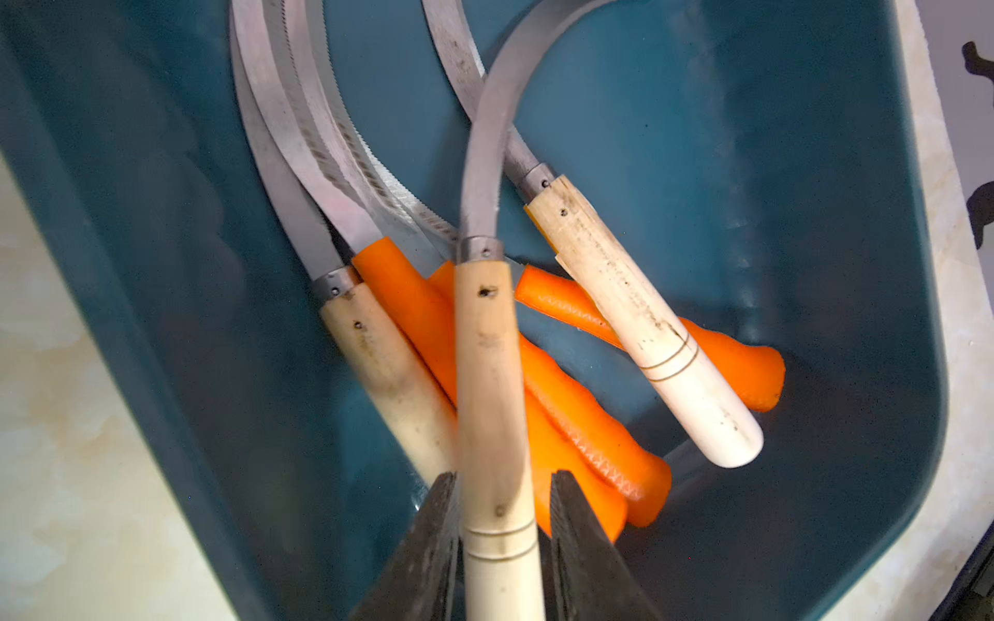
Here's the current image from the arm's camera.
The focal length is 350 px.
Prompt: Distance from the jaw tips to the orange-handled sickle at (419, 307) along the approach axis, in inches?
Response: Approximately 1.7 inches.

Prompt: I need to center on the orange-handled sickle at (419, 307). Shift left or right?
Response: Left, judging by the image.

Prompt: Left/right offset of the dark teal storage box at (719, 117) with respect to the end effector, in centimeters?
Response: From here, 11.4 centimeters to the right.

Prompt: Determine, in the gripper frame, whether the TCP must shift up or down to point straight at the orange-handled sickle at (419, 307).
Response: It's up.

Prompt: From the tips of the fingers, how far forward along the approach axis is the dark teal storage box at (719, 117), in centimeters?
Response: Still 13.9 centimeters.

